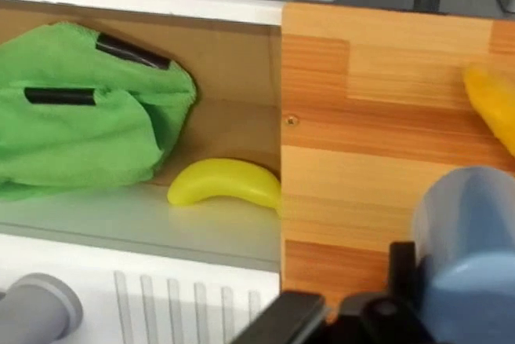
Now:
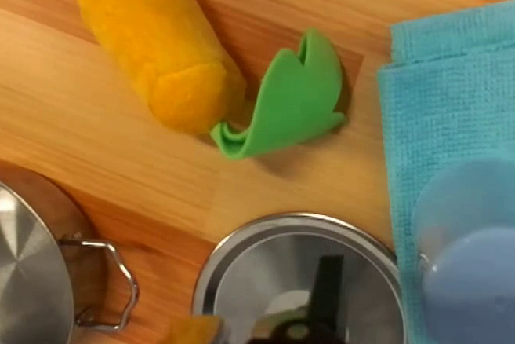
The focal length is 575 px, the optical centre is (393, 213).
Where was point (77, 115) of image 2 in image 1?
hidden
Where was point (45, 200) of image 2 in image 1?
hidden
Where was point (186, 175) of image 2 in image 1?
out of view
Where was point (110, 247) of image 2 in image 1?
out of view
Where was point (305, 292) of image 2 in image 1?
out of view
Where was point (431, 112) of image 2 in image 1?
out of view
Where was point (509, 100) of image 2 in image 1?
out of view
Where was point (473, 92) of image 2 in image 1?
out of view
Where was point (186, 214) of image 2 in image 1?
out of view
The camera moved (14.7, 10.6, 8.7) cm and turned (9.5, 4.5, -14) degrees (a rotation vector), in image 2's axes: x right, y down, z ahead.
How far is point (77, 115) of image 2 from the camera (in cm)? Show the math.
In image 1: hidden, so can't triangulate
Depth ≈ 23.3 cm
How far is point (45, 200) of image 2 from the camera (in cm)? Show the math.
In image 1: hidden, so can't triangulate
Depth ≈ 22.3 cm
